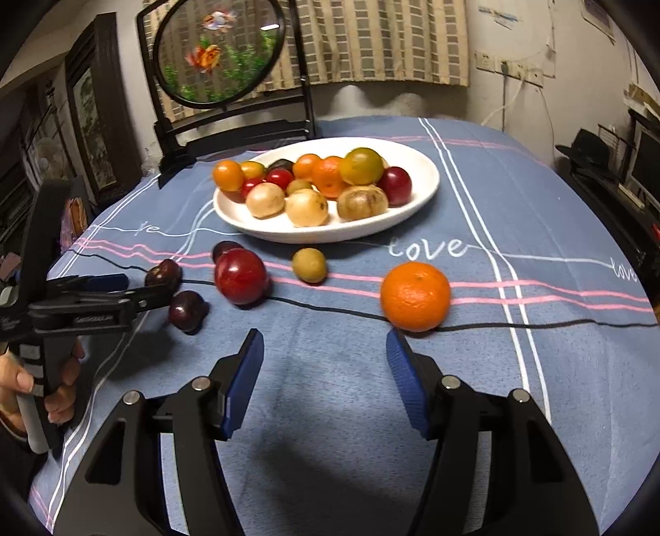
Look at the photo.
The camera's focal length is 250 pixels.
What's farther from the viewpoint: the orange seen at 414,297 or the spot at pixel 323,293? the spot at pixel 323,293
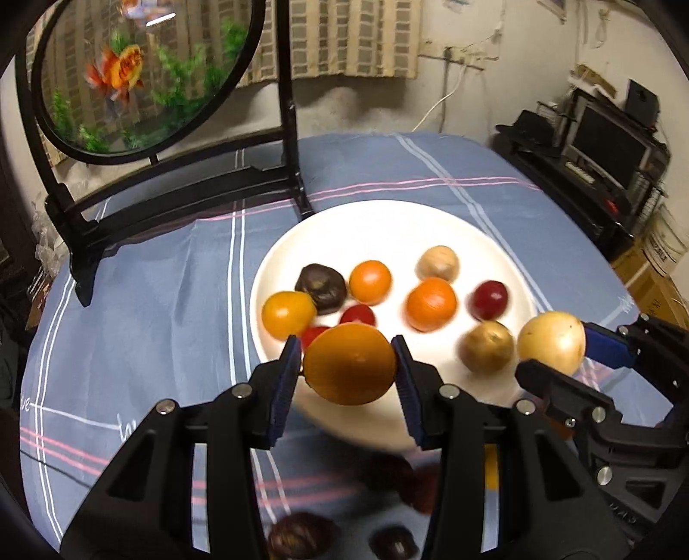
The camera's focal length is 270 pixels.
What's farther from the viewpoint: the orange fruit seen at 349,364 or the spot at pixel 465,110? the spot at pixel 465,110
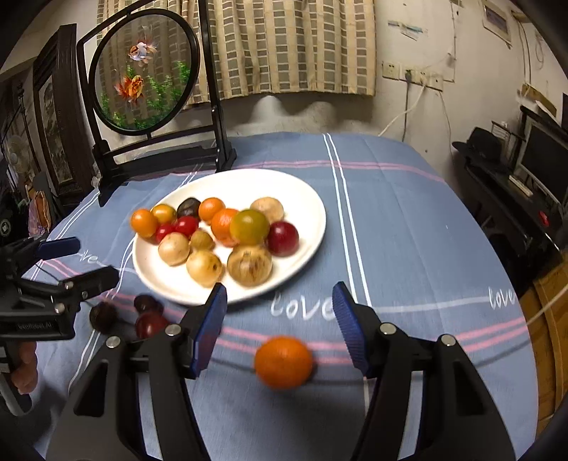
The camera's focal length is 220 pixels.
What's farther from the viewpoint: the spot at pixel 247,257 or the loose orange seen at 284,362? the spot at pixel 247,257
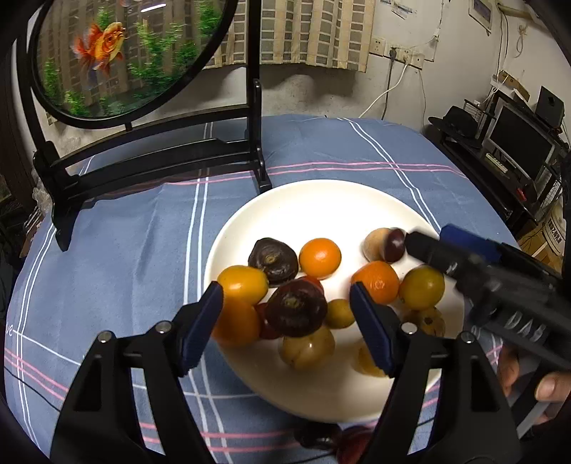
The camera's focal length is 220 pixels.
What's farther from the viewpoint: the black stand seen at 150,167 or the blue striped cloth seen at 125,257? the black stand
